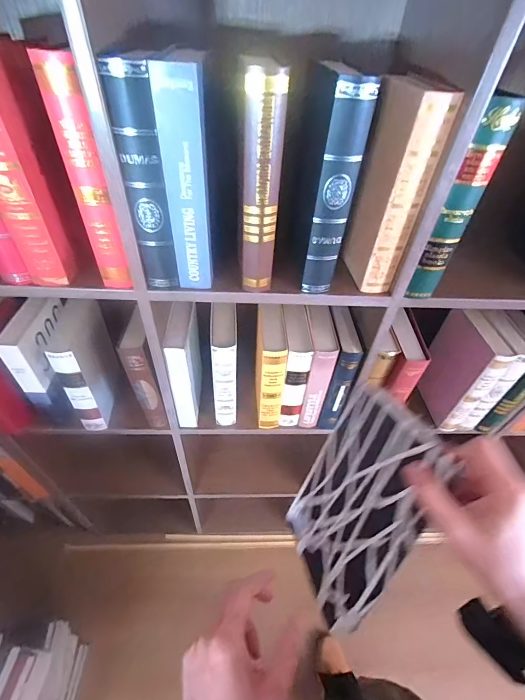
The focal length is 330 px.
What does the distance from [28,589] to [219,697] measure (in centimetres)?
166.9

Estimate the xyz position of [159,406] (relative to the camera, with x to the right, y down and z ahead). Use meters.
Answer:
(-0.224, 0.122, 0.724)

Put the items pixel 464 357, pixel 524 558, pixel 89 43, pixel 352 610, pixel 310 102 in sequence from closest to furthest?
pixel 524 558
pixel 89 43
pixel 352 610
pixel 310 102
pixel 464 357

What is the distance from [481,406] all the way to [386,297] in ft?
1.423

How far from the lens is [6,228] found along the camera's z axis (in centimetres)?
43.7

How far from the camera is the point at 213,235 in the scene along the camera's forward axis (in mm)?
509

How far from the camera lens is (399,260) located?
500 millimetres

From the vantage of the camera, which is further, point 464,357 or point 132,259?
point 464,357

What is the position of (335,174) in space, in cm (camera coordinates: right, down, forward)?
(9.0, -21.6, 41.1)

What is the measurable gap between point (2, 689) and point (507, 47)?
1.416m

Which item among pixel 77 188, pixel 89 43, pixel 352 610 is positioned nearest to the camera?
pixel 89 43

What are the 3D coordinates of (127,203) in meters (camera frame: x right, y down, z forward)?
(-0.169, -0.184, 0.420)

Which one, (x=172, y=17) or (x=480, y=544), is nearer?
(x=480, y=544)

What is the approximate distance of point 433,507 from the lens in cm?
30.3

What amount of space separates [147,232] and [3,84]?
19.8 centimetres

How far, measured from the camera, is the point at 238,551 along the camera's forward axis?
3.927ft

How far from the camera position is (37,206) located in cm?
42.3

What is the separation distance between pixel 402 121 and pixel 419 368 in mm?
414

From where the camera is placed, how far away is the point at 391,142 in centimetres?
42.7

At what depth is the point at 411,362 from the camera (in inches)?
25.38

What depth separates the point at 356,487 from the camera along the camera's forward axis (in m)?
0.396

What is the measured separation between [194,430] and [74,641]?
0.892m

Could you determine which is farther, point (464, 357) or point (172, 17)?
point (464, 357)
